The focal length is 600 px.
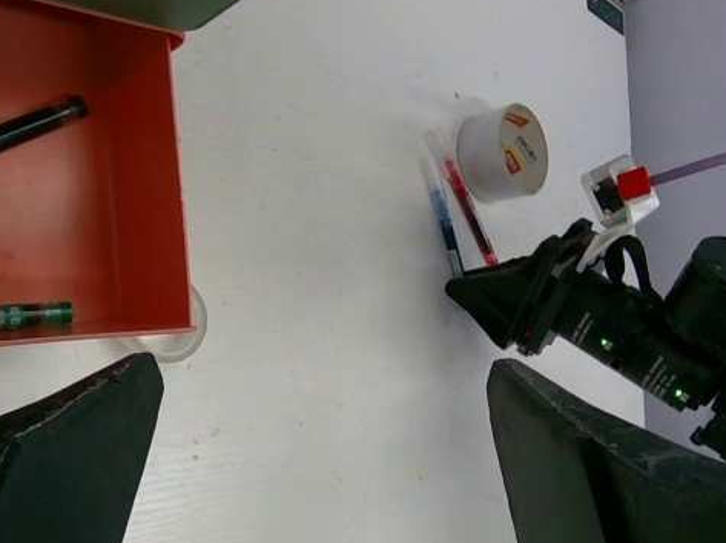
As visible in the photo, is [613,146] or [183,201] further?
[613,146]

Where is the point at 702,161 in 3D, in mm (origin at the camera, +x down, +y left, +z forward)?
(-145, -449, 816)

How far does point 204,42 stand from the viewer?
15.23 inches

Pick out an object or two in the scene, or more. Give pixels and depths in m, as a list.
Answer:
- open orange drawer (148,189): 0.234 m

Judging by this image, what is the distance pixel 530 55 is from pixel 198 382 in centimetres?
51.0

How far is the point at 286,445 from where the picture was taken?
15.91 inches

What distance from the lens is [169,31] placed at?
0.205m

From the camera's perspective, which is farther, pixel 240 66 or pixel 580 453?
pixel 240 66

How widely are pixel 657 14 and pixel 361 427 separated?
2.508ft

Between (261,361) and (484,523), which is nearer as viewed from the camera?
(261,361)

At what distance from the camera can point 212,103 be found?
387 millimetres

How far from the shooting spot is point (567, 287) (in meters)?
0.440

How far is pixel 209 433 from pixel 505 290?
10.04 inches

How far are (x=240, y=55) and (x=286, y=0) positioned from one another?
0.064 metres

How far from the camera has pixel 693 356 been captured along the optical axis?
0.406 metres

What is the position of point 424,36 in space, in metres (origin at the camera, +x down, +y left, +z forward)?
(-0.207, -0.054, 0.543)

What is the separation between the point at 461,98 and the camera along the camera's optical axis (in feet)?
1.881

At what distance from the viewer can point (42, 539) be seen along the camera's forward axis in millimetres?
90
